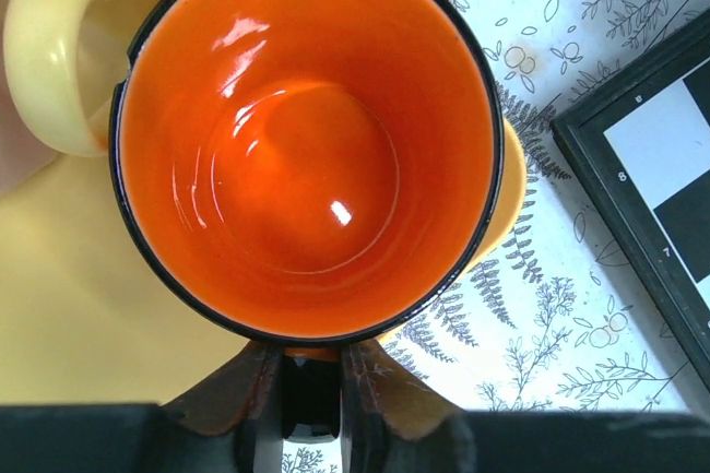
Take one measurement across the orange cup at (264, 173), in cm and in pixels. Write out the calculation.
Actual span ≈ 8.5 cm
Edge pixels: (113, 173), (500, 173)
Span in the image = 500 - 113 = 387 px
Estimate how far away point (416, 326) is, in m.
0.199
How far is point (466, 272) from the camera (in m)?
0.198
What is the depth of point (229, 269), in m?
0.128
